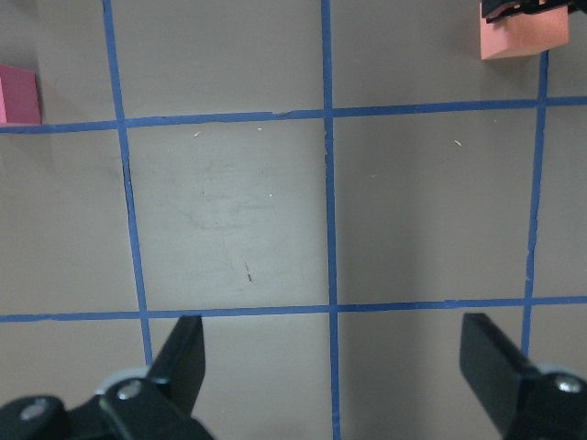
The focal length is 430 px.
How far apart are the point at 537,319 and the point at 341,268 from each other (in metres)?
0.246

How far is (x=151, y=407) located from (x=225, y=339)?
451 mm

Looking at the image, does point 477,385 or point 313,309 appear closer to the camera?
point 477,385

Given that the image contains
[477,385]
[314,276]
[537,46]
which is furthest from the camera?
[314,276]

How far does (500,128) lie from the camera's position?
48.7 centimetres

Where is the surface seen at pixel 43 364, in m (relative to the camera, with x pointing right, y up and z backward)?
(-0.318, -0.180, -0.534)

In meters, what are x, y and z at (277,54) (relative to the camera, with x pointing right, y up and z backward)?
(-0.021, 0.187, -0.475)

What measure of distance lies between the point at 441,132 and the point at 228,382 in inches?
15.65

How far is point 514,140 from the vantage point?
0.488m

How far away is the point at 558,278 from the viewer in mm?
508

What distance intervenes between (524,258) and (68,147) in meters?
0.552

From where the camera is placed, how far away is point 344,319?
1.703ft

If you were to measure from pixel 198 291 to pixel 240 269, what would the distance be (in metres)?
0.059

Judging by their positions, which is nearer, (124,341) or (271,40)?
(271,40)

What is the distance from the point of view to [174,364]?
0.111 meters

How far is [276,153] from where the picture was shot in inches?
19.40

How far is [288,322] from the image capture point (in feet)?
1.710

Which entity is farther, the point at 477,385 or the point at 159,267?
the point at 159,267

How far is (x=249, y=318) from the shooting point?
1.711 feet

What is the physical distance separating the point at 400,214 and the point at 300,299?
0.157 metres

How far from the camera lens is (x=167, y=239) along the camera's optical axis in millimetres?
510

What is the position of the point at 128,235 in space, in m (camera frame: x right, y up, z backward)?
(-0.200, -0.016, -0.509)

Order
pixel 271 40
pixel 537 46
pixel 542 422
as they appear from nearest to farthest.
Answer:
pixel 542 422, pixel 537 46, pixel 271 40
